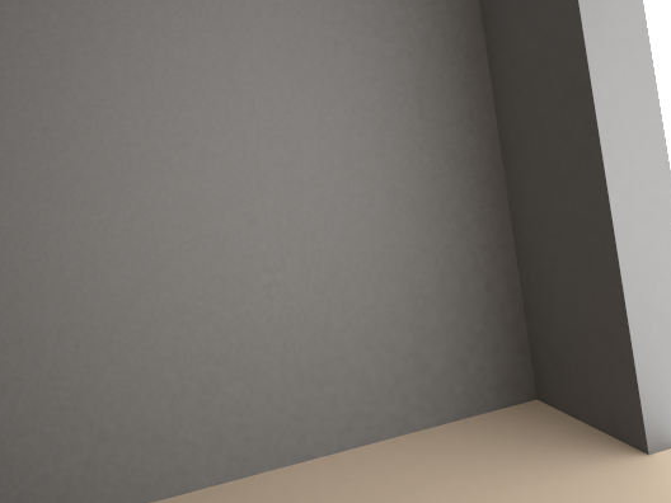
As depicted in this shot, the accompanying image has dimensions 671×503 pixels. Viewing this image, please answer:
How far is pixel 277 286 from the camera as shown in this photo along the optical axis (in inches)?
186

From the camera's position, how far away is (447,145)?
4.93m

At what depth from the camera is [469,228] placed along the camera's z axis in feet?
16.5

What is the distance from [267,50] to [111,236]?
0.97 metres

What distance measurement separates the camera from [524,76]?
471cm

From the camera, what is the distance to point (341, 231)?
4.79 metres

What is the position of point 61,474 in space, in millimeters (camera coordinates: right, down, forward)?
(-1029, 799, 4491)

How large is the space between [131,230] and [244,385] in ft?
2.54

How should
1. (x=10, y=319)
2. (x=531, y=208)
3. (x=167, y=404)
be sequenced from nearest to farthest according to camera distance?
(x=10, y=319) → (x=167, y=404) → (x=531, y=208)

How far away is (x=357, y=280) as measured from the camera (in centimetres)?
485

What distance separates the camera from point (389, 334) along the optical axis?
4937mm

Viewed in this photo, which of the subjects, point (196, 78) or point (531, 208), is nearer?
point (196, 78)

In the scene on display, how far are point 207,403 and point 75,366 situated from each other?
55 centimetres

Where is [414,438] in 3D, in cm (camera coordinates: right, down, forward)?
(32, 72, 497)

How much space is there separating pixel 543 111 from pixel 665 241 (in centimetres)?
67

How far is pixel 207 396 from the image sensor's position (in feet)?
15.3

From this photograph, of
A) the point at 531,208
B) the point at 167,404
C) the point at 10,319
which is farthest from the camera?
the point at 531,208

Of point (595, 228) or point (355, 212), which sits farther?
point (355, 212)

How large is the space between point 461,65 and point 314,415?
158 centimetres

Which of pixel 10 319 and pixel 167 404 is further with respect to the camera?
pixel 167 404

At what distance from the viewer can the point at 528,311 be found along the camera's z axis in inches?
202

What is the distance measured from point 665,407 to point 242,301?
5.39 ft

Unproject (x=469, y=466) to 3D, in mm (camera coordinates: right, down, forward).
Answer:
(498, 768, 4641)
